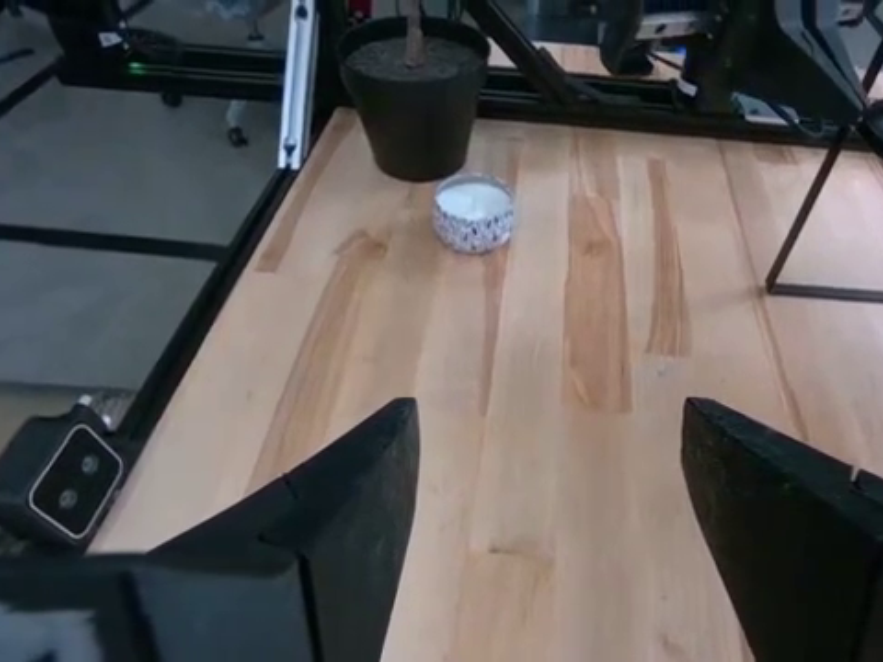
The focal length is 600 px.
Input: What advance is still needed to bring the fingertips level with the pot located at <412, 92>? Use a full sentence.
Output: Measured along the approach axis, the fingertips are short of the pot located at <412, 92> by 15 in.
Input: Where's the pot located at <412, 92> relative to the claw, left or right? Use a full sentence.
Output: Relative to the end effector, the pot located at <412, 92> falls on the left.
